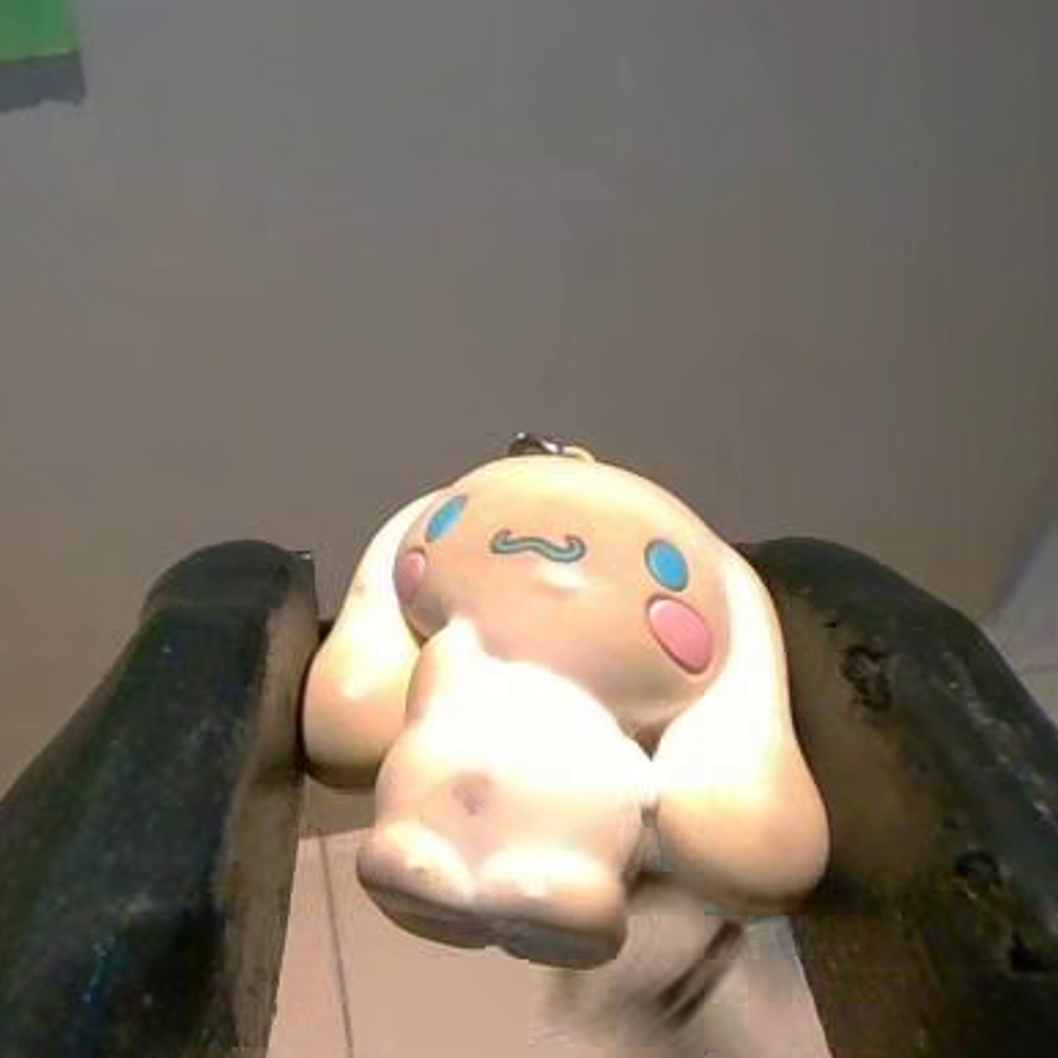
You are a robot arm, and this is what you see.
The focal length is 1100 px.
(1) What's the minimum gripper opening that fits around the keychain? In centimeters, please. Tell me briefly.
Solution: Roughly 3.8 centimetres.
